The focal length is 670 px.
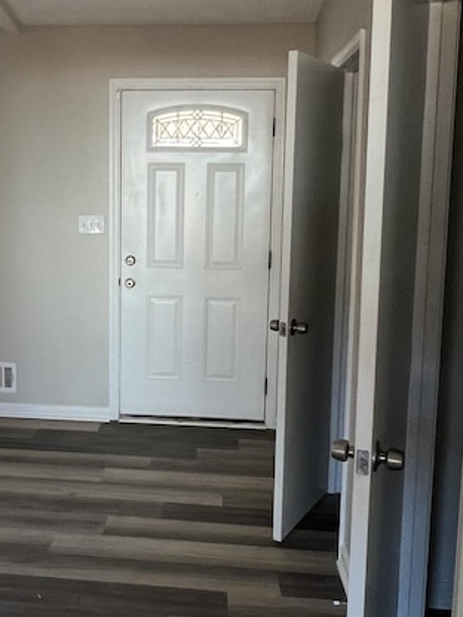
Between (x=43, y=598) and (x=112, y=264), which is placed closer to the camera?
(x=43, y=598)

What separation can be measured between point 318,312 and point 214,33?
186cm

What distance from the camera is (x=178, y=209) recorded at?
154 inches

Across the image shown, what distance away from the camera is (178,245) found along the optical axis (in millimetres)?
3950

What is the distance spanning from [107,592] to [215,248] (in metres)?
2.11

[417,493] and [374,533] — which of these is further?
[417,493]

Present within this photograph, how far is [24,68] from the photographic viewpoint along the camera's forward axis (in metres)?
3.77

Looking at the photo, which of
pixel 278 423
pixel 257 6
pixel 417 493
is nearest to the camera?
pixel 417 493

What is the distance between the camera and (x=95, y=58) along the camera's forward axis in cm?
378

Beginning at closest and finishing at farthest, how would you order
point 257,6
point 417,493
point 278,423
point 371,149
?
point 371,149 → point 417,493 → point 278,423 → point 257,6

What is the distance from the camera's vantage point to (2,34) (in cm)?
373

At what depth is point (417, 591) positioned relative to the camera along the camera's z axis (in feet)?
7.12

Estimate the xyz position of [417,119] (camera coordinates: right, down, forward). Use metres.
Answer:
(0.45, -0.47, 1.72)

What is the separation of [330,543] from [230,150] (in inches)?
84.9

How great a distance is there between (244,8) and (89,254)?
1643 mm

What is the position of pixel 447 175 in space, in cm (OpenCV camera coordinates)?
(59, -38, 195)

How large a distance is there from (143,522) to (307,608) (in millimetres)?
820

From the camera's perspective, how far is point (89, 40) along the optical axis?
12.3ft

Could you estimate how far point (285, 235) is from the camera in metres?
2.67

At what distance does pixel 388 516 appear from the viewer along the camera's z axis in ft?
5.73

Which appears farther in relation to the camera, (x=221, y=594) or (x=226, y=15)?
(x=226, y=15)

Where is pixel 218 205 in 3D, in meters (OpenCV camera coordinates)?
(-0.09, -0.61, 3.92)

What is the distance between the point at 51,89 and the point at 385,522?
313 cm
